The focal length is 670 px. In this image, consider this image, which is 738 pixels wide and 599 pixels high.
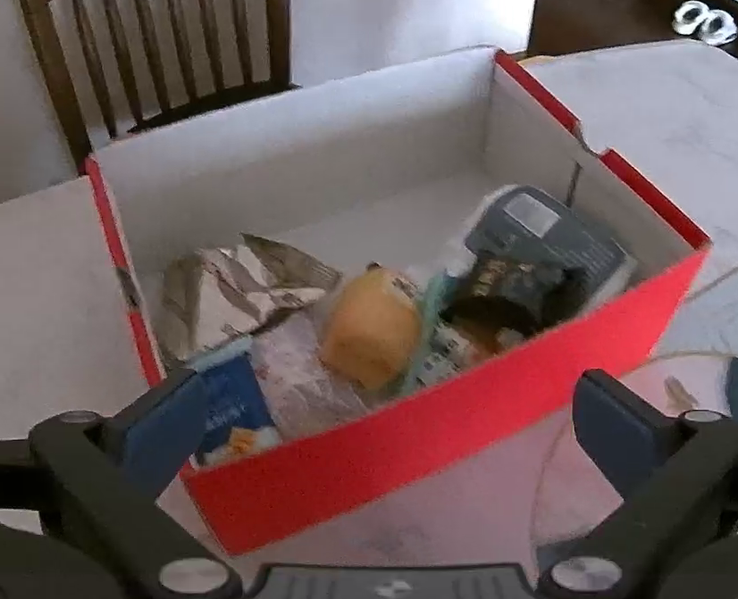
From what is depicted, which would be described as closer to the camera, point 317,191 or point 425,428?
point 425,428

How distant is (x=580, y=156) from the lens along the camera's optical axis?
382mm

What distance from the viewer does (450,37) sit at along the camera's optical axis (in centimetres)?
134.8

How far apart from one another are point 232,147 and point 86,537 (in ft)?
1.103

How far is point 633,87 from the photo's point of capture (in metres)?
0.589

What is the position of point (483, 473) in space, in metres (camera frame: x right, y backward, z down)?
(0.061, -0.351, 0.095)

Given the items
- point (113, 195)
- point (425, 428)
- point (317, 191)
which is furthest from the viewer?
point (317, 191)

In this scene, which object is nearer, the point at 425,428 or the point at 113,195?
the point at 425,428

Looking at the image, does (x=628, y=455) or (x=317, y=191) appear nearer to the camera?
(x=628, y=455)

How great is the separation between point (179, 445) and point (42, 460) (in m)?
0.041

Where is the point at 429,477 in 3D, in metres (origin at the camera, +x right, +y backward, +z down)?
(0.032, -0.351, 0.096)

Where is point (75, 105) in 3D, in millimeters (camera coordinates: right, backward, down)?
(-460, -941, -290)

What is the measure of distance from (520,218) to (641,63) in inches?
13.58

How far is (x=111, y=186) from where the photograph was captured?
0.365 metres

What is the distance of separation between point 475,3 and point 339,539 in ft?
4.138

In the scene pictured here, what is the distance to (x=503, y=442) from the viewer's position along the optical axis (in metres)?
0.363

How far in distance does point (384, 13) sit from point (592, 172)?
39.03 inches

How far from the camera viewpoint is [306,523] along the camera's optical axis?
323 mm

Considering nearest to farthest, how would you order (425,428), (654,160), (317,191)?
(425,428)
(317,191)
(654,160)

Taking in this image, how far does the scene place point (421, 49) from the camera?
133.8cm

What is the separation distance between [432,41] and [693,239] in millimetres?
1142

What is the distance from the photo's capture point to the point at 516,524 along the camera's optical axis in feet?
1.092

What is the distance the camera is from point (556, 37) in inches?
84.22
